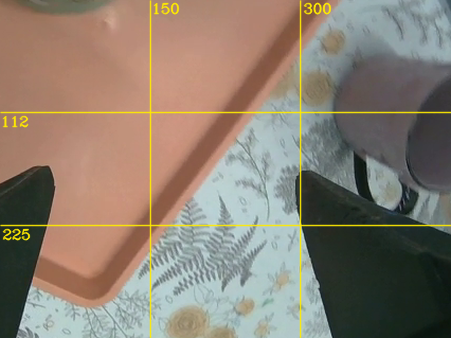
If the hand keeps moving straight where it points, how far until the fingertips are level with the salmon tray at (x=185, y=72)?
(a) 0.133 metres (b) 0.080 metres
a
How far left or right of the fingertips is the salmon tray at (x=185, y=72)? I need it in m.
0.007 metres to the right.
